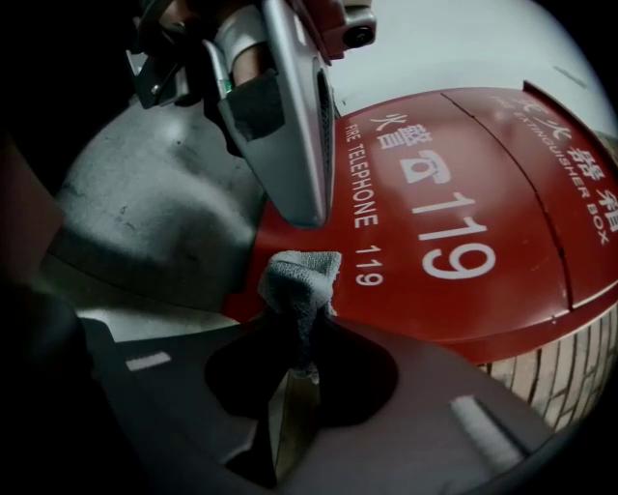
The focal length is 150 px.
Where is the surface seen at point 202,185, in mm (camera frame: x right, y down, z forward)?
(-154, -84, 178)

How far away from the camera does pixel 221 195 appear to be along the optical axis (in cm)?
20.3

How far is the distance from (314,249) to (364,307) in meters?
0.069

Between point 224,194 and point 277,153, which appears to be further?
point 224,194

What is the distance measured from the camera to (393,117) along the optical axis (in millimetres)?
148

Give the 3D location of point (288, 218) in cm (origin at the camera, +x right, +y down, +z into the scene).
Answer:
(-1.0, -1.3, 7.7)

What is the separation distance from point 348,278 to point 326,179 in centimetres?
7.5

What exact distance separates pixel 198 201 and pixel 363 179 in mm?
213

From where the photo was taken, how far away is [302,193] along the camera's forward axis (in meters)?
0.063

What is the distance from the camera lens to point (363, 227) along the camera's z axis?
12.0 cm

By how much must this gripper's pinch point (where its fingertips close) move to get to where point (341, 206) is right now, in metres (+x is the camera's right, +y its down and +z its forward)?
(0.041, -0.089, 0.035)

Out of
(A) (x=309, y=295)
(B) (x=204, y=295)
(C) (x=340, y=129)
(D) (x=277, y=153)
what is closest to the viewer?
(D) (x=277, y=153)

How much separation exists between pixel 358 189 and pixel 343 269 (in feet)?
0.269

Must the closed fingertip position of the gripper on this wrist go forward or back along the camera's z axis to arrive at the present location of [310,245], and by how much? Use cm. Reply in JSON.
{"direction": "forward", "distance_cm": 3.9}

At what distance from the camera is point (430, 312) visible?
0.230 feet

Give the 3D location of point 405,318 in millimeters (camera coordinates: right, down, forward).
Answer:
(63, 49, 78)

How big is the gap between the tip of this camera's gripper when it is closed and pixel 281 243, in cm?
8.7

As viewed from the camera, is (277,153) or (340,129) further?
(340,129)

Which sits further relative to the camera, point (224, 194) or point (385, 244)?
point (224, 194)

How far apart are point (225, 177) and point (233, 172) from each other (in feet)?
0.068

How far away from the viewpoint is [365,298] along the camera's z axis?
97mm

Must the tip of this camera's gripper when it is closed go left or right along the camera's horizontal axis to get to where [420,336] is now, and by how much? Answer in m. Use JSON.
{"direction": "right", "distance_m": 0.077}

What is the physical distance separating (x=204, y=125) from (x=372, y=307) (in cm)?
34.3

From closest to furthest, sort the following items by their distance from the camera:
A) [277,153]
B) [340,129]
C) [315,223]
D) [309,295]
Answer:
[277,153] < [315,223] < [309,295] < [340,129]

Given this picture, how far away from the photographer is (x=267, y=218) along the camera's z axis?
210 millimetres

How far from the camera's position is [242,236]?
0.724 feet

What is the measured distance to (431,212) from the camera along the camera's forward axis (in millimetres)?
91
